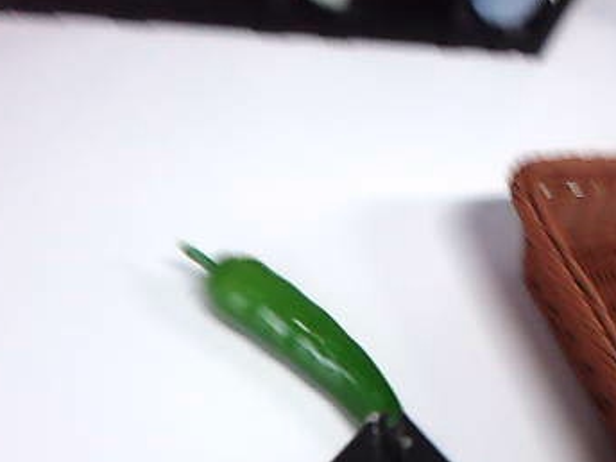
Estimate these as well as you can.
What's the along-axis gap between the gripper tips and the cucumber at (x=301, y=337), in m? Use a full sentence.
Ignoring sideways offset, the cucumber at (x=301, y=337) is ahead of the fingertips along the gripper's axis by 0.222 m.

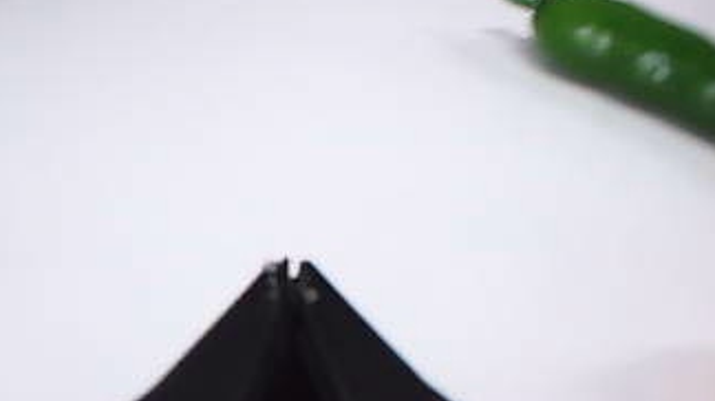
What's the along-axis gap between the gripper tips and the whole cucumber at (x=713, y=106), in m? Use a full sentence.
Ignoring sideways offset, the whole cucumber at (x=713, y=106) is ahead of the fingertips along the gripper's axis by 0.196 m.

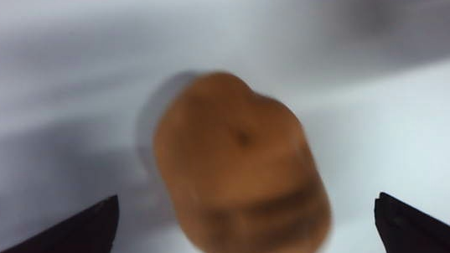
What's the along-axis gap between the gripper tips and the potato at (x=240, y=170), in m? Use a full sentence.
Ignoring sideways offset, the potato at (x=240, y=170) is ahead of the fingertips along the gripper's axis by 0.031 m.

